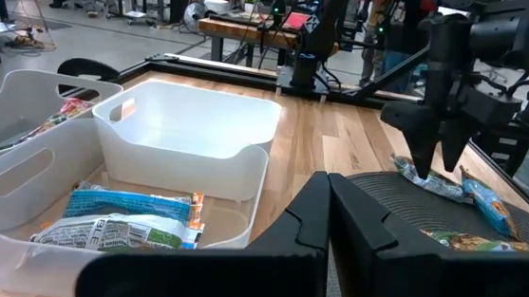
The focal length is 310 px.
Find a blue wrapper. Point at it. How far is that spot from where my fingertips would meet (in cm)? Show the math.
Where the fingertips would meet: pixel (333, 189), depth ≈ 11.0 cm
Blue wrapper: pixel (488, 203), depth ≈ 38.3 cm
Ahead = object depth - fingertip depth = 38.3 - 11.0 = 27.3 cm
Right of the fingertips ≈ 22.1 cm
Down from the fingertips ≈ 6.6 cm
Distance = sqrt(ahead^2 + right^2 + down^2) = sqrt(27.3^2 + 22.1^2 + 6.6^2) = 35.7 cm
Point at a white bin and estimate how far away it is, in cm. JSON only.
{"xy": [30, 101], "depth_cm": 40.2}
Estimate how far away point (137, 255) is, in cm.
3.4
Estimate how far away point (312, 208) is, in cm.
7.5
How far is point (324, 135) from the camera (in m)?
0.56
